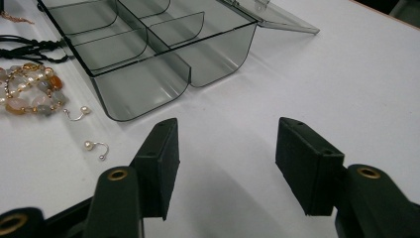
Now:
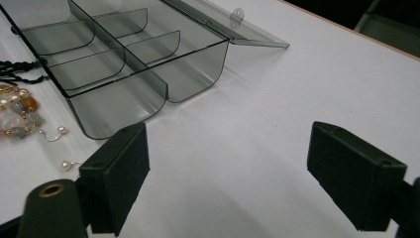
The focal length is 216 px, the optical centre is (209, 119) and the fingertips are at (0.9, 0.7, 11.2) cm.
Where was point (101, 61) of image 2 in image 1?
[123, 42]
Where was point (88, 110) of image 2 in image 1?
[111, 91]
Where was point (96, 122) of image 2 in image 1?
[118, 103]
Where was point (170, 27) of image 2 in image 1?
[194, 8]
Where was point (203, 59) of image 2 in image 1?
[228, 43]
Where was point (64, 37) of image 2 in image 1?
[88, 16]
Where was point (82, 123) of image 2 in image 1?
[105, 104]
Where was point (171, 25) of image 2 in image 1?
[195, 6]
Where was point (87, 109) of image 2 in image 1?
[110, 90]
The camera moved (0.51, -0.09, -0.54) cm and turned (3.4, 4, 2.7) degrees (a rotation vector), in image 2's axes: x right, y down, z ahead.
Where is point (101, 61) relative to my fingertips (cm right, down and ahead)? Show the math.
Same point in image 1: (123, 42)
Lens distortion: small
With the camera's turn undone = (123, 42) rotated by (-3.4, -4, -2.7) degrees = (104, 59)
Shift in x = 104 - 101 = 3 px, too small to triangulate
Estimated depth: about 17.2 cm
Right of the camera = (x - centre x) * depth / focal length = (101 - 209) * 17.2 / 216 = -8.6 cm
Down from the camera = (y - centre y) * depth / focal length = (61 - 119) * 17.2 / 216 = -4.6 cm
From the fingertips = (right, down, depth) - fingertips = (-8.6, -4.6, 17.2) - (0.9, 0.7, 11.2) = (-9.5, -5.3, 6.0) cm
Between the fingers? no
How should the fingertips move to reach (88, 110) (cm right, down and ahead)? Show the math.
Same point in image 1: (111, 91)
Lens distortion: small
With the camera's turn undone = (111, 91) rotated by (-3.4, -4, -2.7) degrees = (92, 108)
Shift in x = 92 - 88 = 4 px, too small to triangulate
Estimated depth: about 11.9 cm
Right of the camera = (x - centre x) * depth / focal length = (88 - 209) * 11.9 / 216 = -6.7 cm
Down from the camera = (y - centre y) * depth / focal length = (110 - 119) * 11.9 / 216 = -0.5 cm
From the fingertips = (right, down, depth) - fingertips = (-6.7, -0.5, 11.9) - (0.9, 0.7, 11.2) = (-7.6, -1.2, 0.7) cm
Between the fingers? no
